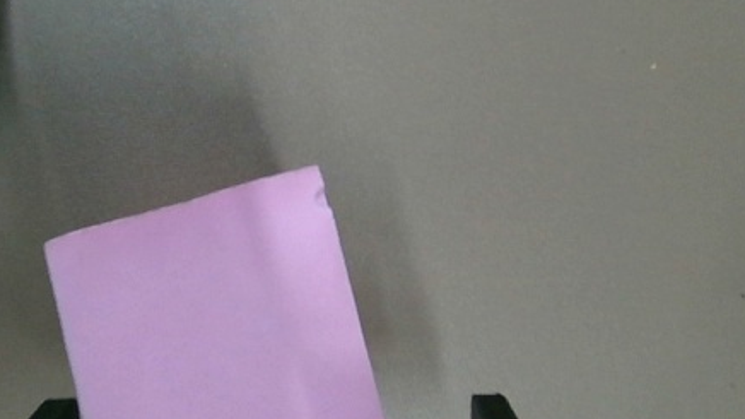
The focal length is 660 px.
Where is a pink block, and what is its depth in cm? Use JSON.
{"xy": [217, 351], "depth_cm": 13.5}
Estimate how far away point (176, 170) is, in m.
0.198
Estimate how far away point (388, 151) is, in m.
0.208
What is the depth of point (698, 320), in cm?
21.5
